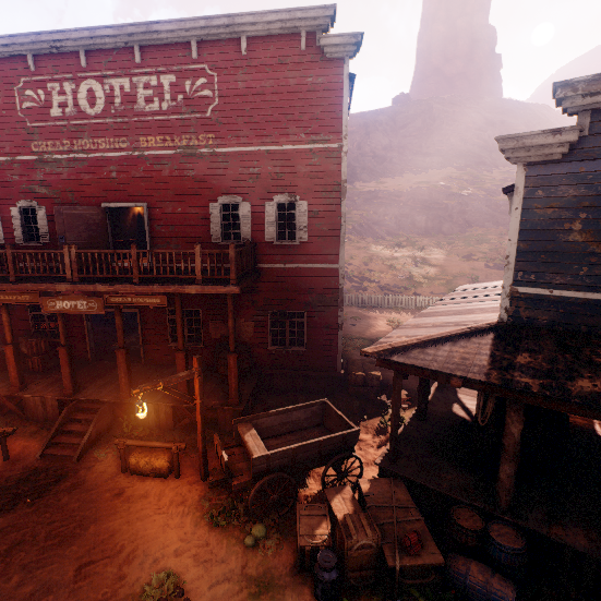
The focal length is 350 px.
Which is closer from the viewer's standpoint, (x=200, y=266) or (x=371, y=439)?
(x=200, y=266)

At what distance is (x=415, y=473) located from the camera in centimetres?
794

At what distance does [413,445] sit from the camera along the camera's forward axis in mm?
8940

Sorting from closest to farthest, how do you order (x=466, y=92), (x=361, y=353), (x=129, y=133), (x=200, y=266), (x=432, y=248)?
1. (x=361, y=353)
2. (x=200, y=266)
3. (x=129, y=133)
4. (x=432, y=248)
5. (x=466, y=92)

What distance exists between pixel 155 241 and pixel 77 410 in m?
6.32

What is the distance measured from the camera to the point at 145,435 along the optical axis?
10.8 m

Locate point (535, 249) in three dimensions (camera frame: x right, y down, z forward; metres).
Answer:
(4.83, -1.06, 7.47)

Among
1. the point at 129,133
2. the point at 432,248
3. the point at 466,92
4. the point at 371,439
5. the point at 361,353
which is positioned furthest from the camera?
the point at 466,92

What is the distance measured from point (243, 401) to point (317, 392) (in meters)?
3.62

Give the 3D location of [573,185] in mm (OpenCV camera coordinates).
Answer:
(5213, -2202, 6964)

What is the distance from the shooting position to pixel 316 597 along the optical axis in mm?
6204

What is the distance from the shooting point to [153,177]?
40.3 ft

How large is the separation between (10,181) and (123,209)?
4.17 m

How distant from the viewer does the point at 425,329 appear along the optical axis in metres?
8.63

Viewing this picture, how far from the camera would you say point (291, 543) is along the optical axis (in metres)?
7.30

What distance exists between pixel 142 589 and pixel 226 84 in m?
13.5

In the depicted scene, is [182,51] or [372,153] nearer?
[182,51]

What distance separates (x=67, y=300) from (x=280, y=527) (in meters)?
8.51

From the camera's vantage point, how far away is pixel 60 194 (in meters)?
12.7

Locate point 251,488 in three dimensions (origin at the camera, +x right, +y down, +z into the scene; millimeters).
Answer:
(-1251, 4708, 8765)

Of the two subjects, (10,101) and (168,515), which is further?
(10,101)

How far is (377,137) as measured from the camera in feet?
211

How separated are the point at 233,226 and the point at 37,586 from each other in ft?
44.3
